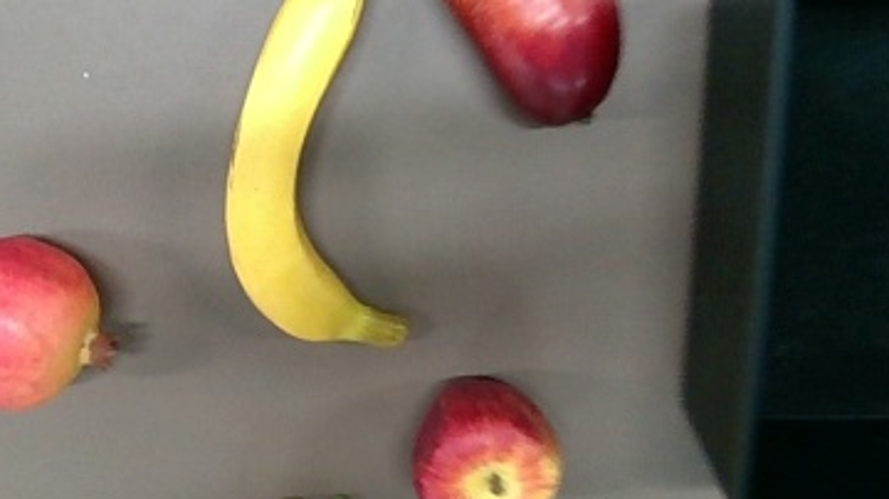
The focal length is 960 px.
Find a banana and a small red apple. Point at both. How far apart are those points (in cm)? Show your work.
Banana: pixel (287, 280), depth ≈ 44.8 cm
Small red apple: pixel (485, 465), depth ≈ 43.4 cm
Difference in the image plane ≈ 12.3 cm
Depth difference = 44.8 − 43.4 = 1.4 cm
Distance = √(difference in the image plane² + depth difference²) = √(12.3² + 1.4²) = 12.4 cm
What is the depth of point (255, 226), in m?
0.440
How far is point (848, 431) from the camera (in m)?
0.482
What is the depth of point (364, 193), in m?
0.469
